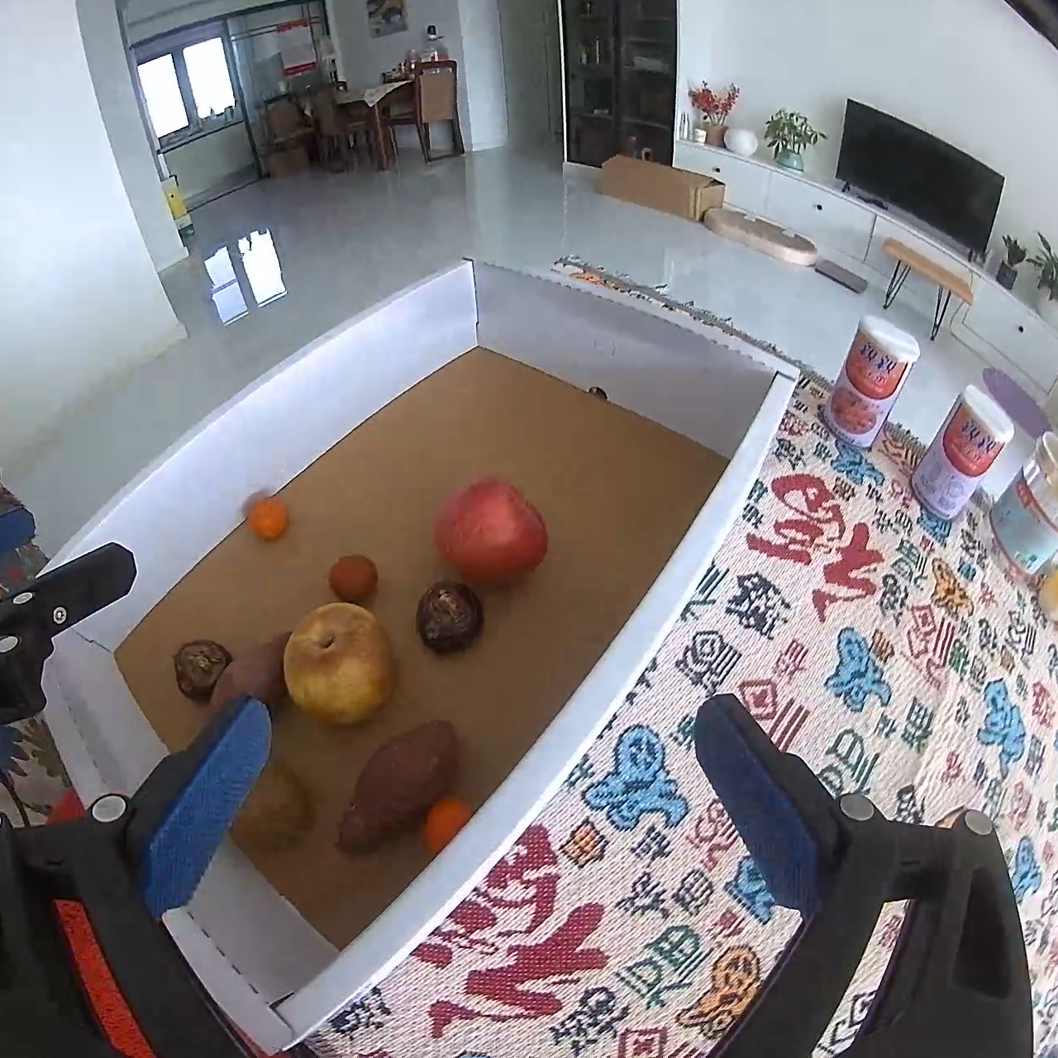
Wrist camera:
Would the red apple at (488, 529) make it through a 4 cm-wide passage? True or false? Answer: False.
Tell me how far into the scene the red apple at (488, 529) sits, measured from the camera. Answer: The red apple at (488, 529) sits about 29.3 cm away.
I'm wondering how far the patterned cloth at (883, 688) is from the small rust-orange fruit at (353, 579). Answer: Close to 36.9 cm.
